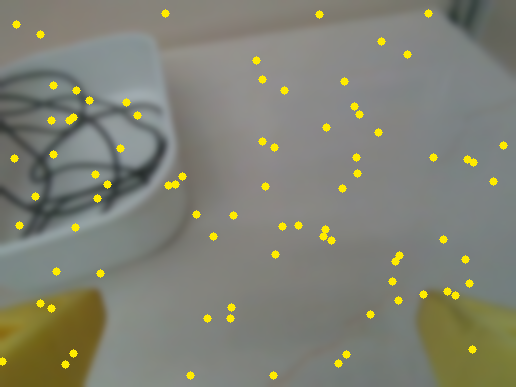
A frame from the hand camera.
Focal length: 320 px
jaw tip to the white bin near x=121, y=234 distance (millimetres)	119
